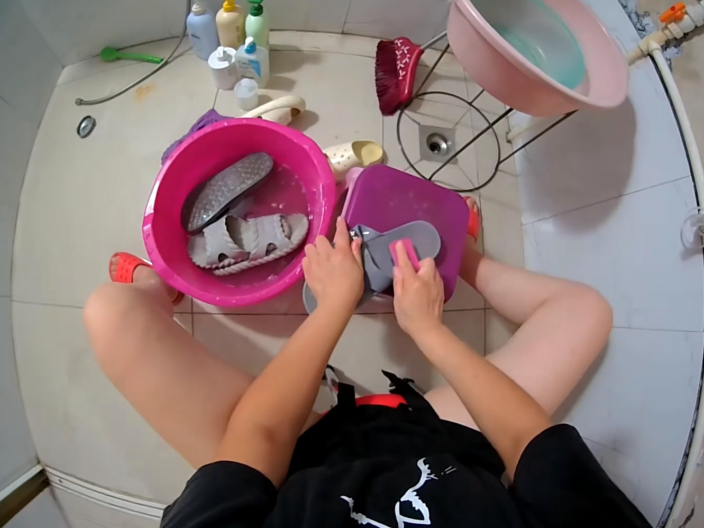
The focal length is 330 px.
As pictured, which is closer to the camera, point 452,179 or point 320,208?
point 320,208

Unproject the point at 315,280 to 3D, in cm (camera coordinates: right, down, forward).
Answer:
(-5.8, 2.5, 51.6)

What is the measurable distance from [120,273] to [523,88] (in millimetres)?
939

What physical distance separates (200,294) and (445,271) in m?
0.474

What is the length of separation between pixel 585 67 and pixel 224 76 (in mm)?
909

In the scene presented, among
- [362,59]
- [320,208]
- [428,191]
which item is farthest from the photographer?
[362,59]

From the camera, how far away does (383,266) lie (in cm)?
54.0

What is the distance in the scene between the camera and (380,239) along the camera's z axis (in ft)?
1.818

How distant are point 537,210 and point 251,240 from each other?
2.738ft

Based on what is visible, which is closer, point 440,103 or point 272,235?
point 272,235

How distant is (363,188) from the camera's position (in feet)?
1.935

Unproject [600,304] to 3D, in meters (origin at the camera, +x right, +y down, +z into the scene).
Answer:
(0.415, 0.067, 0.426)

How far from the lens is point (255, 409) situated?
0.333m

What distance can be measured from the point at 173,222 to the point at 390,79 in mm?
747

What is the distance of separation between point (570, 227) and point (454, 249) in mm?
452

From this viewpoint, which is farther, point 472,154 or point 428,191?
point 472,154

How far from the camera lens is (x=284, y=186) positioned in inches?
29.94

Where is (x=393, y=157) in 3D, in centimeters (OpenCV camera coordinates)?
(11.7, -31.0, 90.3)

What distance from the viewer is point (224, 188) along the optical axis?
0.719 meters

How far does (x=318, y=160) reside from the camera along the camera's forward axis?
0.645 meters

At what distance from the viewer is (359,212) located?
0.581m

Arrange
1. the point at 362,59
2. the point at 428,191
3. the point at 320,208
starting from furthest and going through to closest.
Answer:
the point at 362,59, the point at 320,208, the point at 428,191

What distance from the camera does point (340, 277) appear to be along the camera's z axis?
49.3 centimetres
